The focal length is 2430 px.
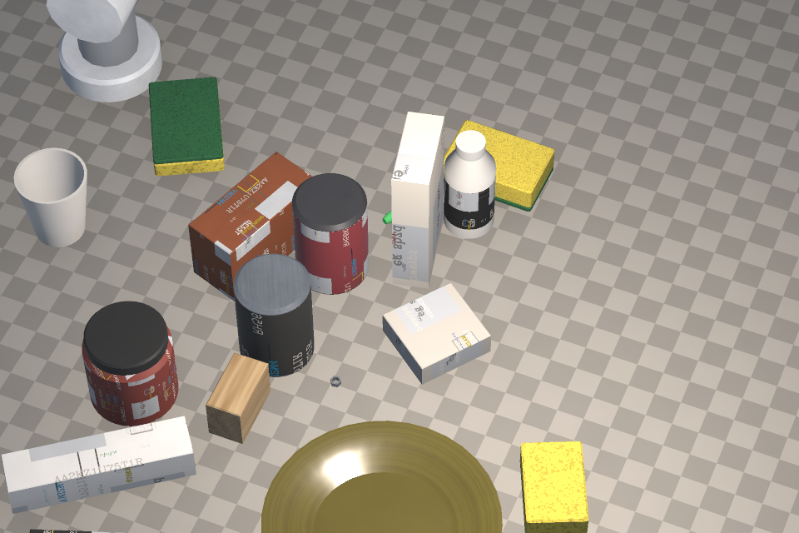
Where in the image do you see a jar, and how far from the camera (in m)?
[130, 363], 2.282 m

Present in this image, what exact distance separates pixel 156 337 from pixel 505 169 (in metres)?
0.43

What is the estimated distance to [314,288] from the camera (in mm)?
2449

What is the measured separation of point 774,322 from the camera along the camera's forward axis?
2430 millimetres

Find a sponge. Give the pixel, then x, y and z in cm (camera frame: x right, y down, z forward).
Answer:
[553,487], at (14.4, 20.7, 227.6)

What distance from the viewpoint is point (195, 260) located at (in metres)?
2.45

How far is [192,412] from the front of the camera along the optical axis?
93.20 inches

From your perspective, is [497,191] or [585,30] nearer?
[497,191]

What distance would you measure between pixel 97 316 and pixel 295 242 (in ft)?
0.74

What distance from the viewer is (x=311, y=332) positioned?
2.38m

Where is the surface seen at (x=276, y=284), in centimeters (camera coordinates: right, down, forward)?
(-11.7, 1.7, 232.4)

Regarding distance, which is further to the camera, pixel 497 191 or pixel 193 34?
pixel 193 34

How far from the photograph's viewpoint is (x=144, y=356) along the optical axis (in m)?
2.29

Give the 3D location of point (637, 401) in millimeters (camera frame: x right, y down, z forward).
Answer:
(232, 132, 2372)

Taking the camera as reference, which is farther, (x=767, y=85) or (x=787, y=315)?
(x=767, y=85)

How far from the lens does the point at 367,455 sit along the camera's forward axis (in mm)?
2323

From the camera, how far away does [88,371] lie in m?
2.31

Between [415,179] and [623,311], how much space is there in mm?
268

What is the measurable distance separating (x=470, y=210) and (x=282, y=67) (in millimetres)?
315
